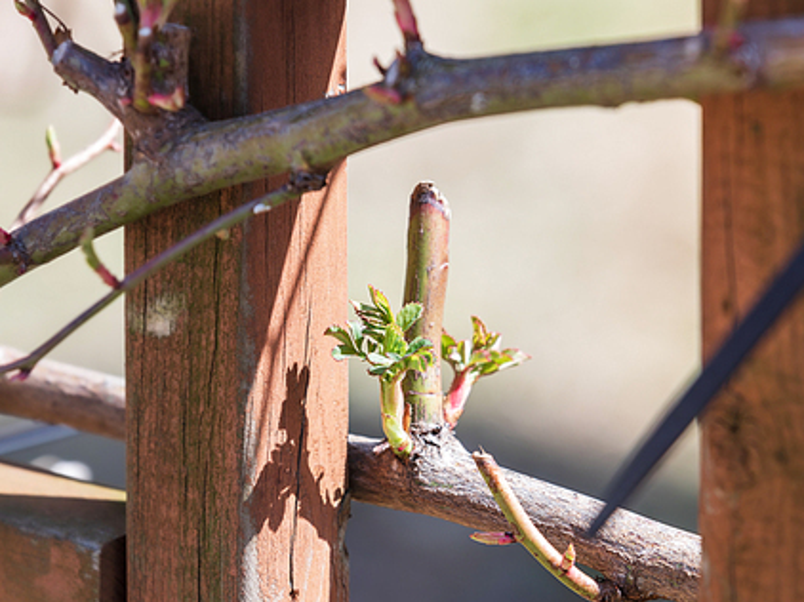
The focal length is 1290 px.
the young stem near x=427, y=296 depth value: 0.265 meters
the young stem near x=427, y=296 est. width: 0.009 meters
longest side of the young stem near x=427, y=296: 0.050 meters
